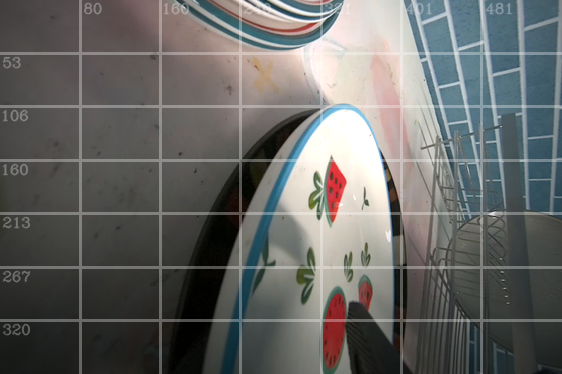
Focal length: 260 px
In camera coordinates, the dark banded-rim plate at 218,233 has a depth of 94 mm.
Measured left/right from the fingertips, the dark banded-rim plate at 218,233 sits 25 mm to the left.
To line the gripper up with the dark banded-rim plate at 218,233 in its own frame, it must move 25 mm up.
